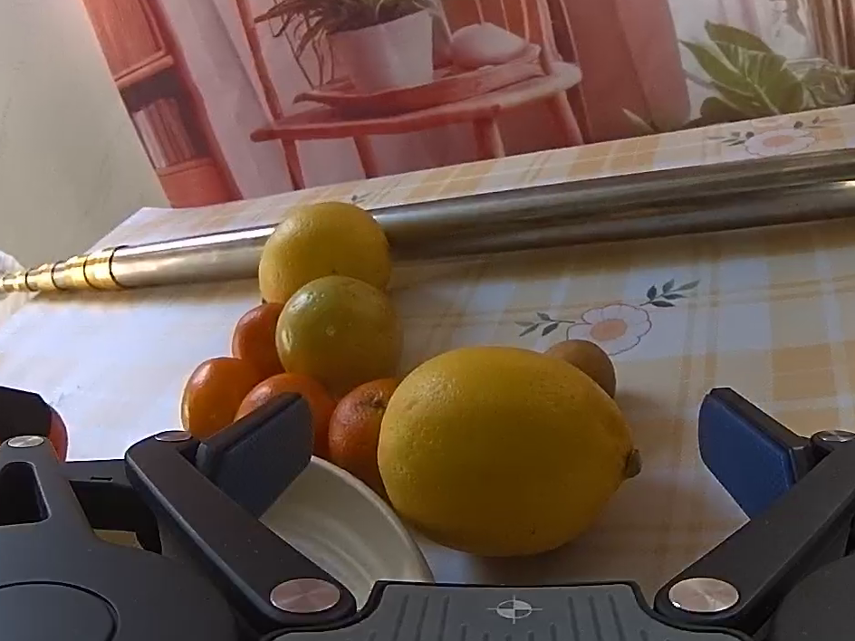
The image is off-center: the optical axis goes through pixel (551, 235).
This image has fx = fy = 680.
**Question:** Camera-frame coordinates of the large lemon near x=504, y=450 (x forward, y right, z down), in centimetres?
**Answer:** (14.7, -0.1, 4.7)

